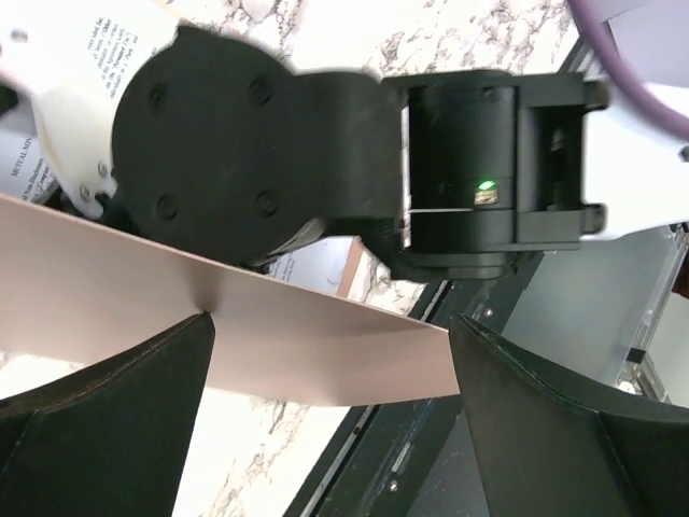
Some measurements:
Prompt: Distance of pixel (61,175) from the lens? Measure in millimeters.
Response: 165

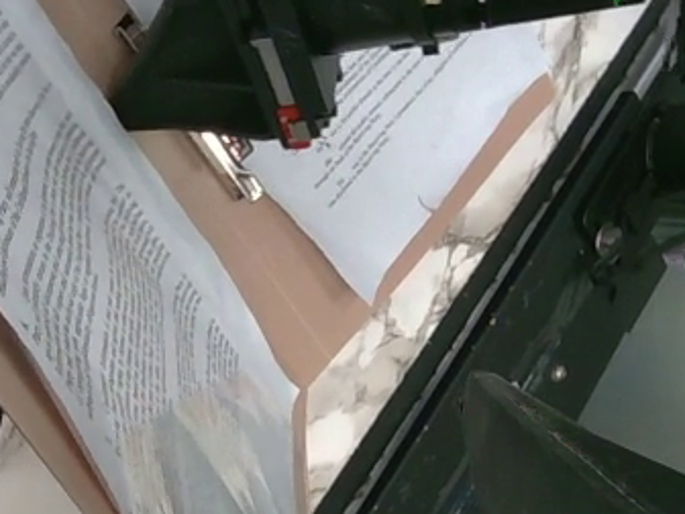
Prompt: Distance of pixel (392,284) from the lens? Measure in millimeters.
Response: 456

